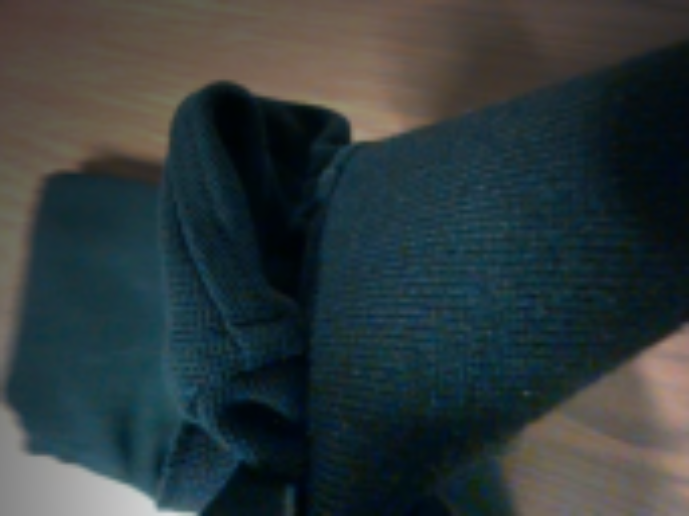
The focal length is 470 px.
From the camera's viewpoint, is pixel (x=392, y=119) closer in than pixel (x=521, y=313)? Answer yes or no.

No.

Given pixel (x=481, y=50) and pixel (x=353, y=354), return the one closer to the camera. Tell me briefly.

Pixel (x=353, y=354).

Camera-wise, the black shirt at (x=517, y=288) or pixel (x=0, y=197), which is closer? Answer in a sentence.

The black shirt at (x=517, y=288) is closest.

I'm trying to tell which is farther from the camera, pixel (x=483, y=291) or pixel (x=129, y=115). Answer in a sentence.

It's pixel (x=129, y=115).

